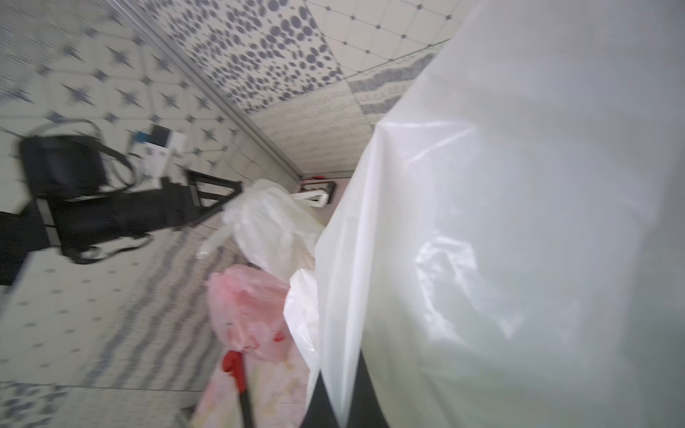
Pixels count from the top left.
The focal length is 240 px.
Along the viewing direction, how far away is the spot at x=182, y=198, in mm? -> The spot at x=182, y=198 sits about 319 millimeters away.
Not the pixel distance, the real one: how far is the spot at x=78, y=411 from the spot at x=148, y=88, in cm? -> Approximately 66.3 centimeters.
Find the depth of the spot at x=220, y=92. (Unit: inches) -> 26.3 inches.
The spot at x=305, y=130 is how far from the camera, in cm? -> Close to 68.4 centimeters.
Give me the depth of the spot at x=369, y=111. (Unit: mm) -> Close to 538 millimeters.
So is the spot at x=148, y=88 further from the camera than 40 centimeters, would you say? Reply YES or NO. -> YES
